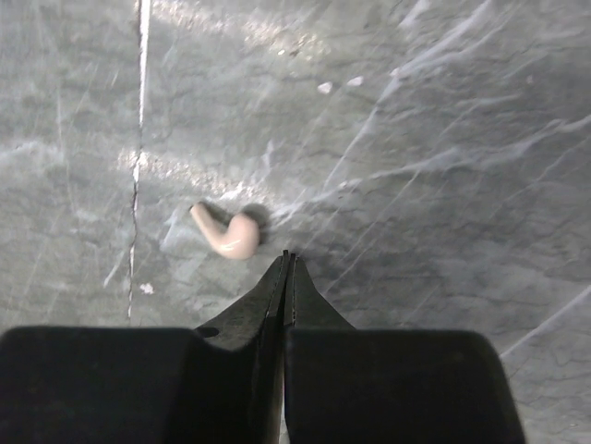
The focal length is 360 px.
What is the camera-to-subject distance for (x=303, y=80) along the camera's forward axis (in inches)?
5.05

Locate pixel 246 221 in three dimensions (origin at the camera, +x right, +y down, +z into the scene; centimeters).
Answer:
(-2.3, 0.1, 14.6)

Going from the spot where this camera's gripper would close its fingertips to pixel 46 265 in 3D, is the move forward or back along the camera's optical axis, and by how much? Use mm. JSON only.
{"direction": "forward", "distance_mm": 28}

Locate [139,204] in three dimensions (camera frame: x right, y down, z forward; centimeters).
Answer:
(-7.0, -0.7, 15.6)

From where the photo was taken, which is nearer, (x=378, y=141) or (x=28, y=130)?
(x=378, y=141)

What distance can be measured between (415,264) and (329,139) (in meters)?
0.060

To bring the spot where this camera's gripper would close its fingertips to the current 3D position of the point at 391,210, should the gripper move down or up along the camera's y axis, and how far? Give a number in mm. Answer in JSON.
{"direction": "up", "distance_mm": 22}

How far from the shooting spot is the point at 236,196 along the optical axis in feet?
0.484

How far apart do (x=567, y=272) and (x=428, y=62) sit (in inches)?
3.70

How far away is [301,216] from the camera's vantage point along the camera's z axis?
14.6 centimetres

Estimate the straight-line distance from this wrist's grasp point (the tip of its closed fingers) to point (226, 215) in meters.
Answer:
0.033

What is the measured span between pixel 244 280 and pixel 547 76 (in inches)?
5.32

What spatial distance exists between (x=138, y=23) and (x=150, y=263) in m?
0.098

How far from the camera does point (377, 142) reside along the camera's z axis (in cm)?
13.1

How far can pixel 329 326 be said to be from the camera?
7.9 centimetres

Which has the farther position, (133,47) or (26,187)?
(26,187)

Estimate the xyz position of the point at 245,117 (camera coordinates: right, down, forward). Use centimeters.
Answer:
(-2.1, -3.8, 13.6)

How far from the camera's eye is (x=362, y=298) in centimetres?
15.4

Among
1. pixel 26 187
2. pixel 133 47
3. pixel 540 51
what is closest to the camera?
pixel 540 51

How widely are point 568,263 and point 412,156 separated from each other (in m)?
0.072

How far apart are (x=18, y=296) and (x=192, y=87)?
0.149 meters

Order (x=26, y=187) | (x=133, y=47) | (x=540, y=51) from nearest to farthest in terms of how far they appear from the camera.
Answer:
(x=540, y=51)
(x=133, y=47)
(x=26, y=187)

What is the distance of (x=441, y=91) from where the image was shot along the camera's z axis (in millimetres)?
122

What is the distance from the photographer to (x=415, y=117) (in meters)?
0.126

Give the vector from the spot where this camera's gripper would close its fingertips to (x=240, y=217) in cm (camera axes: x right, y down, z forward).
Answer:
(-2.0, -1.9, -0.3)

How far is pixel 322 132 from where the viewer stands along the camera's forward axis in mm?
133
